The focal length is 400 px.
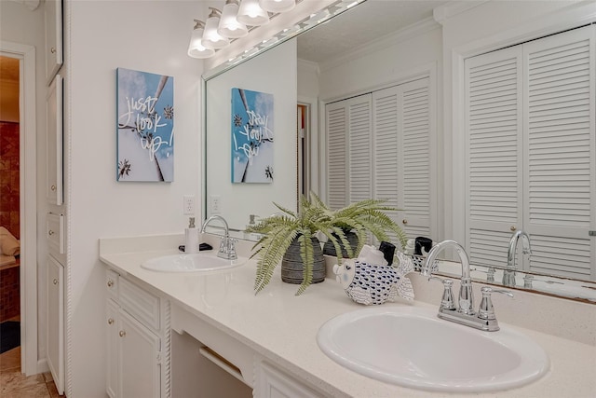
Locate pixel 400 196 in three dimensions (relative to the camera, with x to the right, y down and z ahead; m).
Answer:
(0.34, -0.01, 1.29)

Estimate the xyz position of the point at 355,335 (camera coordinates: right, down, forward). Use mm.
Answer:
(142, 336, 981)

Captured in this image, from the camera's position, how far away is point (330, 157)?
1557 millimetres

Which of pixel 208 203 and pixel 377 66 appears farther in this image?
pixel 208 203

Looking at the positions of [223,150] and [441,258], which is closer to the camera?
[441,258]

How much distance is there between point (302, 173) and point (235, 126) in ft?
2.24

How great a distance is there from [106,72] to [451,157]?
177cm

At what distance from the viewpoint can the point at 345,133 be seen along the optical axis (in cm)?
149

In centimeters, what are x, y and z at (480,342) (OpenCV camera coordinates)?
(40, 32, 87)

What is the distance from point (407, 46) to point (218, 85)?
1297mm

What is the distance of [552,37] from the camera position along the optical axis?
0.94 metres

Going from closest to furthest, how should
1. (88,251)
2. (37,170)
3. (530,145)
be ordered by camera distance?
1. (530,145)
2. (88,251)
3. (37,170)

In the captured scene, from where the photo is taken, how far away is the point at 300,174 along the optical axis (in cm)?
168

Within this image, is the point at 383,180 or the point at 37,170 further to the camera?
the point at 37,170

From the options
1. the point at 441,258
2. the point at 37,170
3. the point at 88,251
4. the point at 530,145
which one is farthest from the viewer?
the point at 37,170

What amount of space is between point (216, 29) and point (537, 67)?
1587mm

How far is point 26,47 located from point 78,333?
1.74 meters

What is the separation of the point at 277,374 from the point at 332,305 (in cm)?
33

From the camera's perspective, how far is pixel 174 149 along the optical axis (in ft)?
7.38

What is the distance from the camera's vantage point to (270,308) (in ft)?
3.67

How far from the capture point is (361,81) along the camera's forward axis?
141cm

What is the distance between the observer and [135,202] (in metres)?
2.13

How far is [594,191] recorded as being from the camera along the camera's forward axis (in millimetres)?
869
